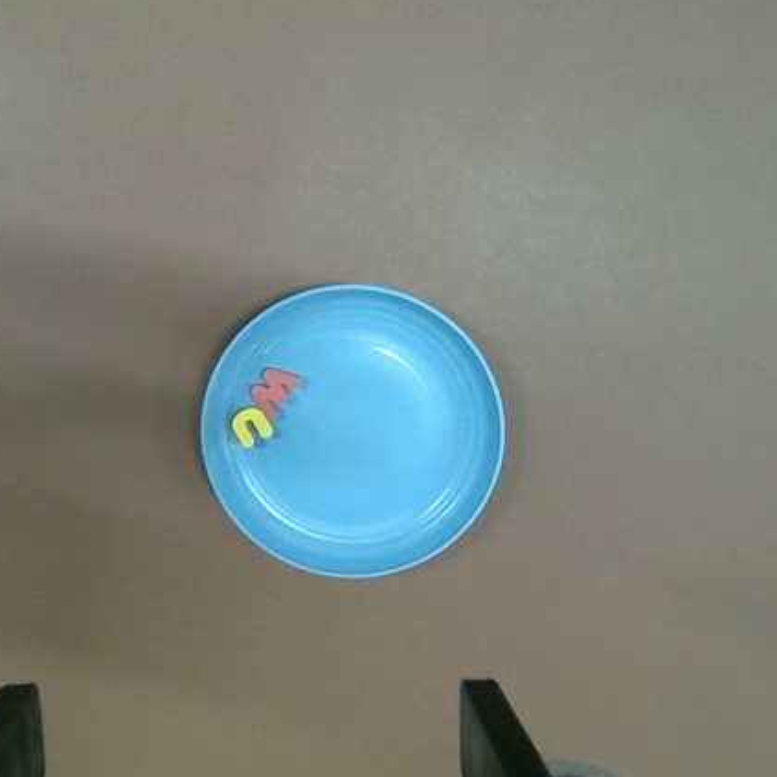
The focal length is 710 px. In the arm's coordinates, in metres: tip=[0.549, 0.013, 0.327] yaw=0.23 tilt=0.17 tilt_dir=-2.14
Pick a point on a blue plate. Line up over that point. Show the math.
Blue plate: at (355, 410)
Going straight down, the gripper lands at: (337, 408)
Offset right in the picture ≈ 0.012 m
Offset up in the picture ≈ -0.001 m
Picture right, in the arm's axes = (cos(yaw), sin(yaw)) = (cos(0.23), sin(0.23)) = (0.974, 0.228)
Picture up, in the arm's axes = (-sin(yaw), cos(yaw)) = (-0.228, 0.974)
Move = offset right × picture right + offset up × picture up = 0.012 × (0.974, 0.228) + (-0.001) × (-0.228, 0.974) = (0.012, 0.002) m
New position = tip + move = (0.549, 0.013) + (0.012, 0.002) = (0.561, 0.015) m
Distance to move = √(0.012² + 0.002²) = 0.012 m
Lined up before the move (within 0.02 m)? 0.012 < 0.02, so yes
